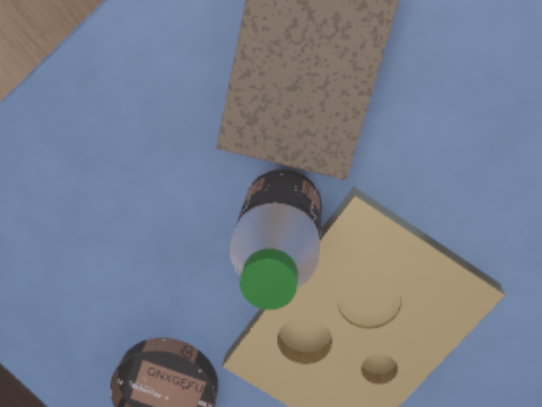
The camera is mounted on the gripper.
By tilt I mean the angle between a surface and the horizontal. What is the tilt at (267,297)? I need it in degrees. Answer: 0 degrees.
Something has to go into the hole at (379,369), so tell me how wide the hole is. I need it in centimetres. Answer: 2.6 centimeters.
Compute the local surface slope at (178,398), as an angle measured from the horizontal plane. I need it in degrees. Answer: 0 degrees.
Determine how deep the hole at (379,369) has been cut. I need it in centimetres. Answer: 1.3 centimeters.
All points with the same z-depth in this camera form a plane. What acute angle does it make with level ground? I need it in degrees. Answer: 22 degrees.
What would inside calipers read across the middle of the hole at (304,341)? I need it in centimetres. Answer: 4.0 centimeters.
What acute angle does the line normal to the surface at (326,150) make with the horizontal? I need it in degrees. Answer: 90 degrees.
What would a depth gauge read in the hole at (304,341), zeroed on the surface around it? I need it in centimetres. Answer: 1.6 centimeters.
